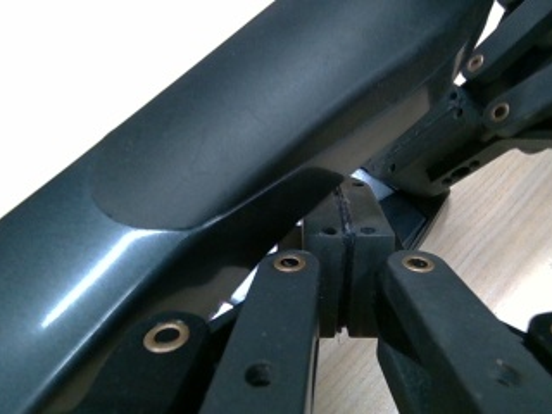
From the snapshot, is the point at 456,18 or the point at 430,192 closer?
the point at 456,18

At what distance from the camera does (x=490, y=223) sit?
0.147 m

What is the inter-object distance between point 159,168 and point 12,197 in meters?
0.158

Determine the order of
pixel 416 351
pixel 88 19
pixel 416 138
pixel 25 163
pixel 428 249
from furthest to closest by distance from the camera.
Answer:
1. pixel 88 19
2. pixel 25 163
3. pixel 428 249
4. pixel 416 138
5. pixel 416 351

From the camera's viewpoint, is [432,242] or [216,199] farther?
[432,242]

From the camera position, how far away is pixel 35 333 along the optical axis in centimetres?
5.9

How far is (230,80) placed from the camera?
66 mm

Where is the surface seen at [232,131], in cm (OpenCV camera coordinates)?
(-0.7, -1.3, 6.4)

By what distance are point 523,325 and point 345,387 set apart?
67 mm

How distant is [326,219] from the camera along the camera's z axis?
9.0 centimetres

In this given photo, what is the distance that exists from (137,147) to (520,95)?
9.2 centimetres

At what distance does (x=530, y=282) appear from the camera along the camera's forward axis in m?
0.133

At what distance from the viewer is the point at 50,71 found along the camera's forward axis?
236mm

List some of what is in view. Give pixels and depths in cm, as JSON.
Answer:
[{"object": "glossy case", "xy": [226, 147], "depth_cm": 6.4}]

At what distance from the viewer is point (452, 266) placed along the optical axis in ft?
0.458

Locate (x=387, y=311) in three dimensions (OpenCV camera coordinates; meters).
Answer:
(0.023, 0.022, 0.077)

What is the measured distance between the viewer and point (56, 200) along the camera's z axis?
6.4 centimetres

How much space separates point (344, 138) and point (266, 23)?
2.6 cm
